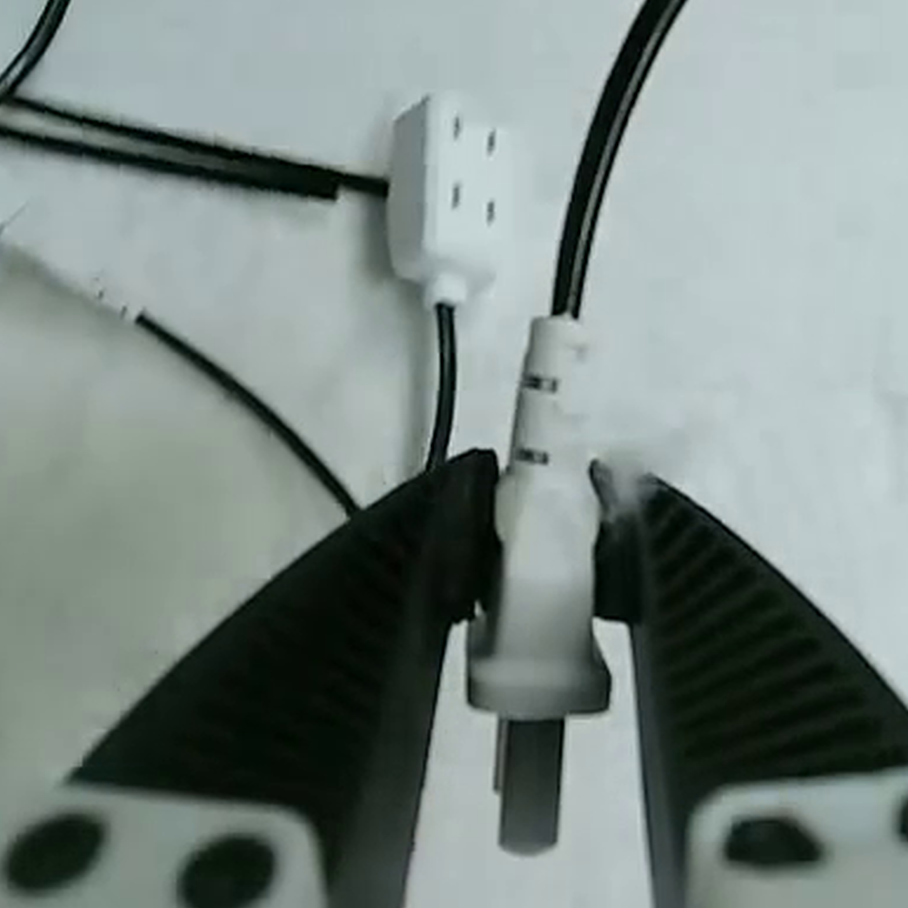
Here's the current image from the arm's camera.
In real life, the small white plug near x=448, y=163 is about 5.5 cm long.
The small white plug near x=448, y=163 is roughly 3.1 cm across.
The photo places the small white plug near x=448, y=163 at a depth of 27.6 cm.
